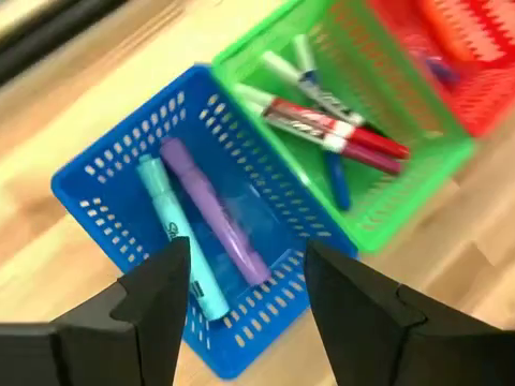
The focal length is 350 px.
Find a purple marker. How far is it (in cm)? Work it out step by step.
Location: (215, 209)
Opposite edges: (164, 139), (263, 281)
Span in pixels = √((263 - 164)² + (281 - 139)²) = 173 px
Actual span ≈ 11.9 cm
Distance from the camera = focal length · actual span / span in pixels = 350 · 11.9 / 173 = 24.1 cm
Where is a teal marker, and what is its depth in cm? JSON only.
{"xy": [176, 224], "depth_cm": 23.2}
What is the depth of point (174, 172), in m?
0.24
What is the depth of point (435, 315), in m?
0.06
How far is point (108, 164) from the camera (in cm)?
21.7
